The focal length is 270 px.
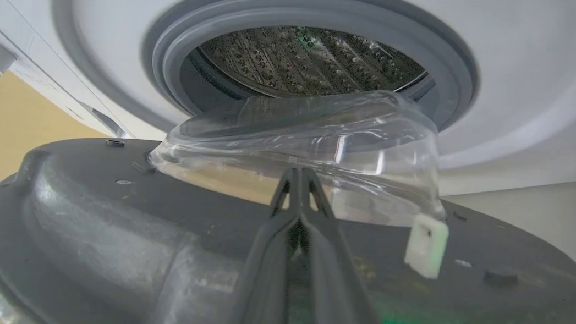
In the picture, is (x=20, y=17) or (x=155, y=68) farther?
(x=155, y=68)

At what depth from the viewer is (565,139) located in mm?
260

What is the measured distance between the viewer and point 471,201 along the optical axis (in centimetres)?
58.7

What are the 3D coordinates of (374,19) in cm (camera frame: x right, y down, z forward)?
(5.6, -9.1, 17.0)

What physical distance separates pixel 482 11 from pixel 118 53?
0.922 ft

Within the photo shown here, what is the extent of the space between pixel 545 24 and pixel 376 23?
0.101 m

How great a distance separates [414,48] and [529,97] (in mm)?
132

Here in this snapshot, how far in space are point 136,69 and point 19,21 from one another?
3.55 inches

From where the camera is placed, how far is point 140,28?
204 mm

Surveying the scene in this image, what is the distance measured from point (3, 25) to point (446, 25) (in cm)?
32.6

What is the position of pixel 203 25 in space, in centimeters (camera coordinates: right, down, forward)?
(-5.8, -9.6, 18.8)

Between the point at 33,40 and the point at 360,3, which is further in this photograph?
the point at 33,40

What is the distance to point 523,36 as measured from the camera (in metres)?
0.165

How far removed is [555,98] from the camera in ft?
0.706

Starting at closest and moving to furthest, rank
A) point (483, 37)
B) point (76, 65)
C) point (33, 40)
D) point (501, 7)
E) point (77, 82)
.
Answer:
point (501, 7)
point (483, 37)
point (33, 40)
point (76, 65)
point (77, 82)

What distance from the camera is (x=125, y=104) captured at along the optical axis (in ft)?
1.125

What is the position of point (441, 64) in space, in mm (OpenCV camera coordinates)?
(119, -76, 203)

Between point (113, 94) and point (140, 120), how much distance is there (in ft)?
0.212

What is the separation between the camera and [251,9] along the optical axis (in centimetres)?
17.2

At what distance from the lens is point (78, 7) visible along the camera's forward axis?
0.184 metres

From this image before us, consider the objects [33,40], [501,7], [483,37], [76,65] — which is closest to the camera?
[501,7]

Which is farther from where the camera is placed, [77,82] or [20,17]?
[77,82]

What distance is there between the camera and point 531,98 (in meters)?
0.229
